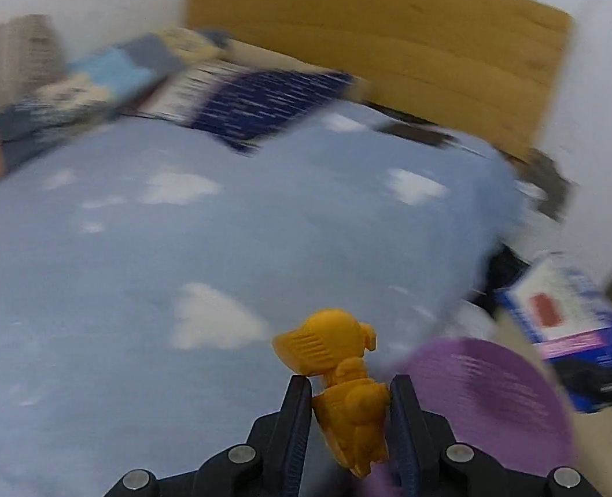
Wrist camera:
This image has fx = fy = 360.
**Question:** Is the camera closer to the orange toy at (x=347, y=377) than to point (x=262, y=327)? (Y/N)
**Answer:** Y

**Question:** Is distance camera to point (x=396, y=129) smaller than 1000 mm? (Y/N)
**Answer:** Y

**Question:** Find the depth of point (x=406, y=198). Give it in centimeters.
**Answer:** The depth is 52.1 cm.

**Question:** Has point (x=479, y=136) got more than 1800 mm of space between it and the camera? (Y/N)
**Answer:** N

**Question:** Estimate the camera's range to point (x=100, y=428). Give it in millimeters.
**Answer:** Depth: 237 mm.

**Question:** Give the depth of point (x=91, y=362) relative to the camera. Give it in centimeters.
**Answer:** Somewhere near 28.6 cm.

